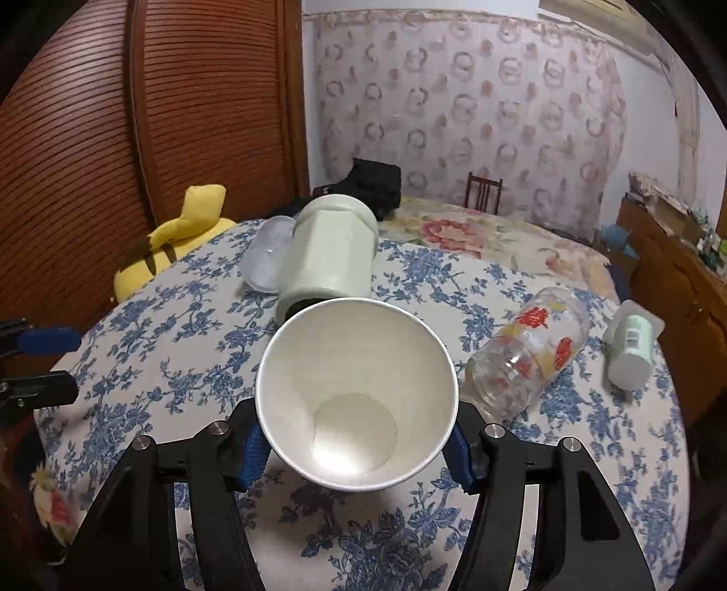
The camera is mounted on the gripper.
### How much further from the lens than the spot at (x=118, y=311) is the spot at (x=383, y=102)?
Approx. 135.3 centimeters.

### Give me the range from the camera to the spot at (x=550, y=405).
Approx. 16.8 centimeters.

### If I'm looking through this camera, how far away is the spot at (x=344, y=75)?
Approx. 156.6 centimeters.

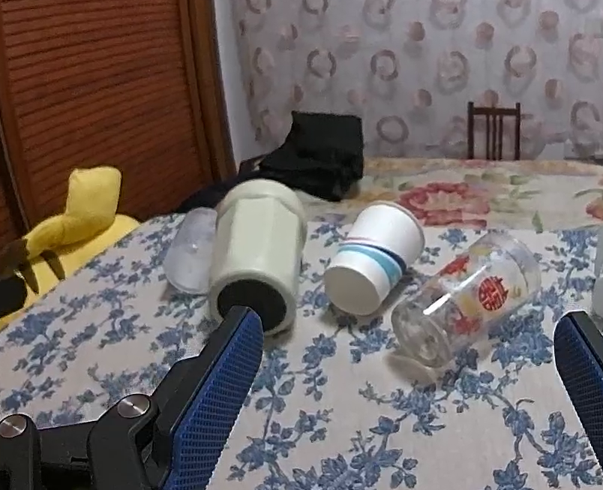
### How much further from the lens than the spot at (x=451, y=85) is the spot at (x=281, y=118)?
Approx. 42.2 centimeters.

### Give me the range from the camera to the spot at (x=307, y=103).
Approx. 226.6 centimeters.

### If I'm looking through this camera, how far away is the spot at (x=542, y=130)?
Approx. 185.9 centimeters.

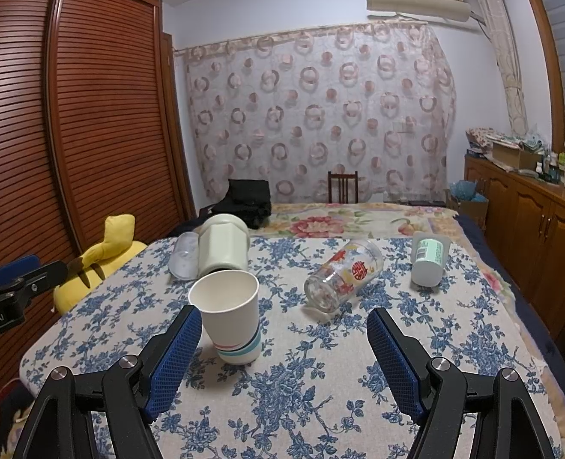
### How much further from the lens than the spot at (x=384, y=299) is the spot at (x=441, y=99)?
Approx. 131.1 centimeters.

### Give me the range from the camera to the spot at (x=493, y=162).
Approx. 134.2 centimeters.

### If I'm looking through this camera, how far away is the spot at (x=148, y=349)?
Approx. 7.7 centimeters.

